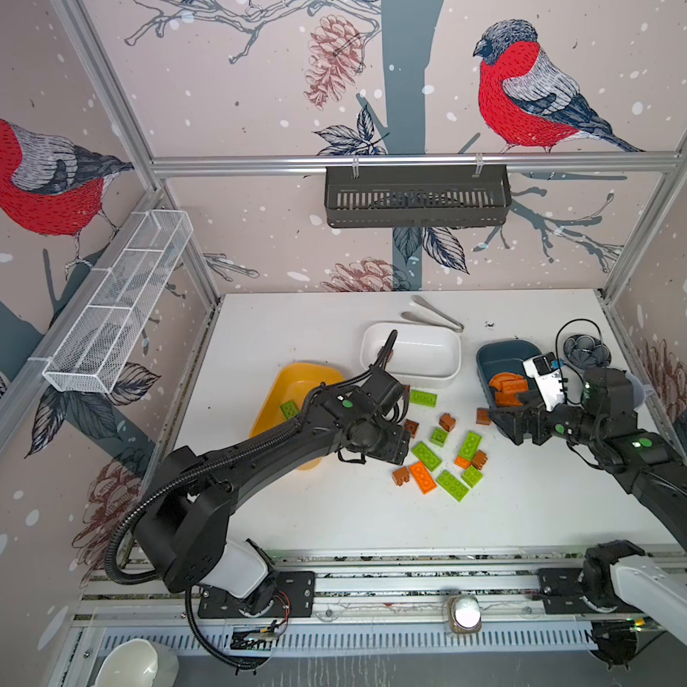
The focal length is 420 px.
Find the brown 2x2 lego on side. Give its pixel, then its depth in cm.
(446, 421), 94.9 cm
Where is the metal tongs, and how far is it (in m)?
(429, 313), 1.212 m
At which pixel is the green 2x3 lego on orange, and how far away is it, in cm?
(469, 447), 91.7 cm
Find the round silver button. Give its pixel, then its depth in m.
(465, 611), 0.638 m
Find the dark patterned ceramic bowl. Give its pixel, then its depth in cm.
(583, 348), 107.2 cm
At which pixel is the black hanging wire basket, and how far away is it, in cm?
(415, 199), 108.7 cm
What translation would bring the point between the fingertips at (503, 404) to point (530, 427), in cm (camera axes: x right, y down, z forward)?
2.1, 2.2, -9.3
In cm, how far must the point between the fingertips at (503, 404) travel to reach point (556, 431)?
12.2
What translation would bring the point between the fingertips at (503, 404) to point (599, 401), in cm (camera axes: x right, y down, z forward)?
9.8, -3.4, -16.9
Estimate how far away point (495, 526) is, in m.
0.823
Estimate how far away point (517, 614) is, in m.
0.726
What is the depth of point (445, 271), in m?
1.249
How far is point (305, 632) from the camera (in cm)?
71.4
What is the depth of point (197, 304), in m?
1.238
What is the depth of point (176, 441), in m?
0.953
